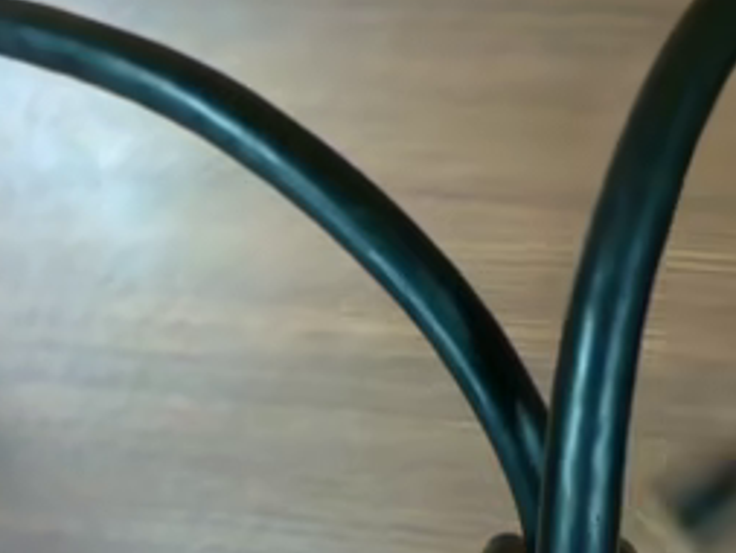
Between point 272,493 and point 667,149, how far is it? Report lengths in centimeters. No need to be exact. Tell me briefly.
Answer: Going straight from point 667,149 to point 272,493 covers 28 cm.
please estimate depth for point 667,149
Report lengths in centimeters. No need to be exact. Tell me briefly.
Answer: Measured from the camera, point 667,149 is 7 cm away.
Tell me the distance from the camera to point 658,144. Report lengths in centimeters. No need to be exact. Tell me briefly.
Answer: Point 658,144 sits 7 cm from the camera.
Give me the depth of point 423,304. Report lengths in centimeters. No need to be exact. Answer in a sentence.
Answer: From the look of it, point 423,304 is 9 cm from the camera.
